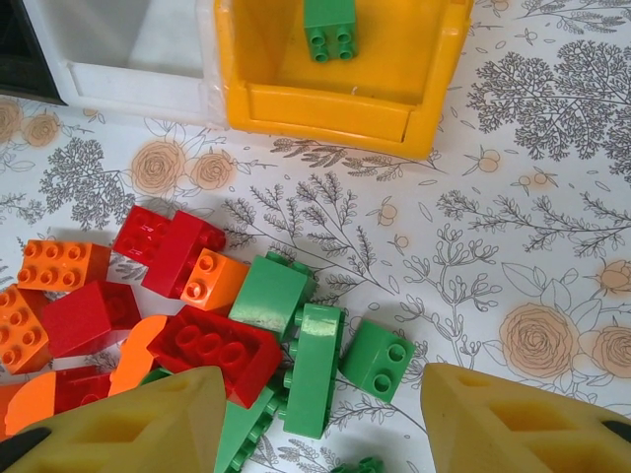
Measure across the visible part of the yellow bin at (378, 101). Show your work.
True size ≈ 12.0 cm
Edge pixels: (223, 79), (450, 79)
Size in pixels = 450 - 223 = 227 px
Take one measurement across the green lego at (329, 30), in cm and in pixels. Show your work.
True size ≈ 3.1 cm
Edge pixels: (305, 31), (355, 29)
Size in pixels = √((355 - 305)² + (31 - 29)²) = 50 px
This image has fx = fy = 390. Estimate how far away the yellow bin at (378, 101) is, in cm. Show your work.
Distance = focal length · true size / size in pixels = 390 · 12.0 / 227 = 20.6 cm
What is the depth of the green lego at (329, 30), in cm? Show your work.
Distance = focal length · true size / size in pixels = 390 · 3.1 / 50 = 24.2 cm
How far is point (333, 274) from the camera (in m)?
0.23
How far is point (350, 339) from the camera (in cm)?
22.3
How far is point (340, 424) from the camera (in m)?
0.21
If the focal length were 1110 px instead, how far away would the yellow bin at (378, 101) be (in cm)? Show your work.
Distance = focal length · true size / size in pixels = 1110 · 12.0 / 227 = 58.7 cm
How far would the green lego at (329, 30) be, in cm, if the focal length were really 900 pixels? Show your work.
Distance = focal length · true size / size in pixels = 900 · 3.1 / 50 = 55.8 cm
